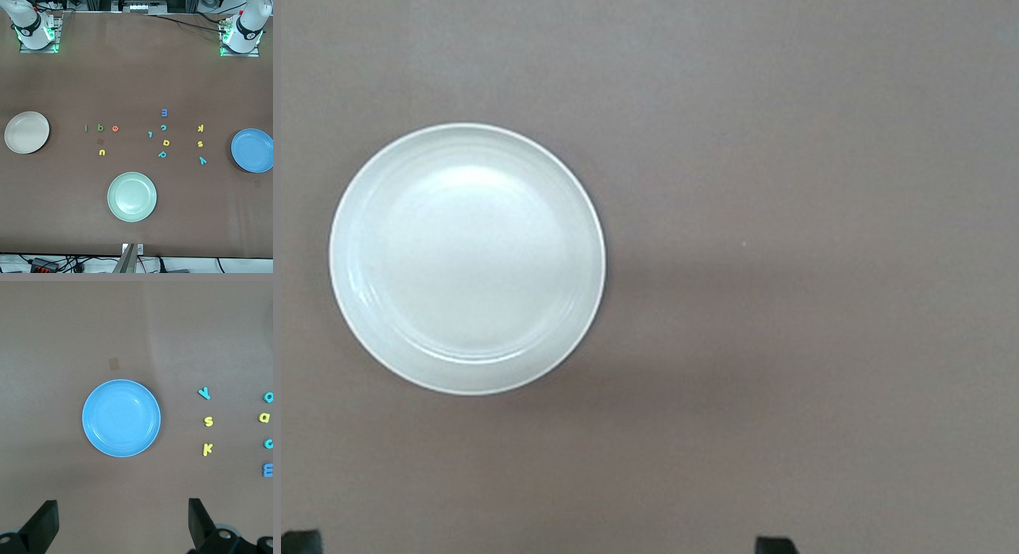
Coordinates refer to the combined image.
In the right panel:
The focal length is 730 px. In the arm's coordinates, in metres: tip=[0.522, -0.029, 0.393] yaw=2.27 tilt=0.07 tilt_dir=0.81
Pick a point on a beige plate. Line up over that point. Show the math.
Beige plate: at (466, 255)
Spot straight below the gripper: (569, 268)
Offset right in the image ≈ -0.076 m
Offset up in the image ≈ 0.009 m
Image right, in the arm's axes = (cos(yaw), sin(yaw)) = (cos(2.27), sin(2.27)) = (-0.644, 0.765)
Image up, in the arm's axes = (-sin(yaw), cos(yaw)) = (-0.765, -0.644)
Move = offset right × image right + offset up × image up = -0.076 × (-0.644, 0.765) + 0.009 × (-0.765, -0.644) = (0.042, -0.064) m
Goal = tip + move = (0.522, -0.029) + (0.042, -0.064) = (0.564, -0.093) m
Length of the move = √(0.042² + (-0.064)²) = 0.077 m
Already lined up (within 0.02 m)? 0.077 ≥ 0.02, so no
